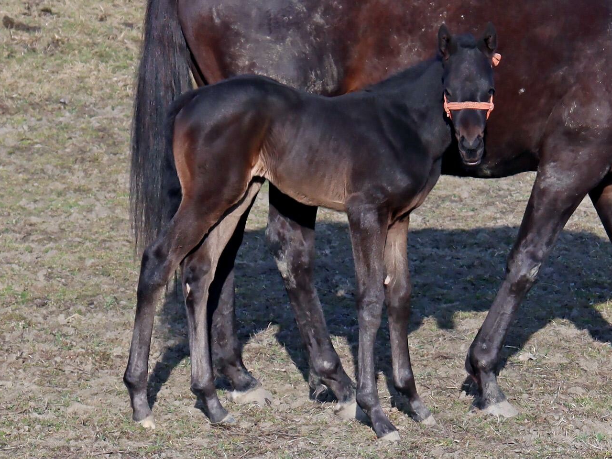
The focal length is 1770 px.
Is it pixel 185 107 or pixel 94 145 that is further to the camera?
pixel 94 145

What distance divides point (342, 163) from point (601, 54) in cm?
195

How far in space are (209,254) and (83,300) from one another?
354 cm

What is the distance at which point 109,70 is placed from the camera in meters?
22.5

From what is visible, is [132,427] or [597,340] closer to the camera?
[132,427]

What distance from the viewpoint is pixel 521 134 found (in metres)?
10.3

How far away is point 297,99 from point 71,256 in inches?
232

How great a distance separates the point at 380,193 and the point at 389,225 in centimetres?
60

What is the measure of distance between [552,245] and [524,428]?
135 cm

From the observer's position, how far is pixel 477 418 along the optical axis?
948 cm

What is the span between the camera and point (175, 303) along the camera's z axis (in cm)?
1310

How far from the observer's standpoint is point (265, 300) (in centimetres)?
1319

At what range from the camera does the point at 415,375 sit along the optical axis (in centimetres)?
1058

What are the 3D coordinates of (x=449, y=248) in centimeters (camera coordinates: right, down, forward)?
(125, 17, 1548)

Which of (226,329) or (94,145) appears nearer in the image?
(226,329)

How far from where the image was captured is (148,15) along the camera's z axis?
10392 mm

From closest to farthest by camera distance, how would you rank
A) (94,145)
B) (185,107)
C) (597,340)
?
(185,107) → (597,340) → (94,145)

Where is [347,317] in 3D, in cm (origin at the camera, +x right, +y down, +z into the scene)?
(30, 63, 1260)

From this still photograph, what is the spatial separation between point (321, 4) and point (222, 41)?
0.61 meters

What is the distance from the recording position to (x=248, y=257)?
14958 millimetres

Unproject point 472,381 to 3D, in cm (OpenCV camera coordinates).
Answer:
(97, 88, 1031)

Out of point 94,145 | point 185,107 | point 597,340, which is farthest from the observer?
point 94,145

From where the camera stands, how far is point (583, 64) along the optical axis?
392 inches
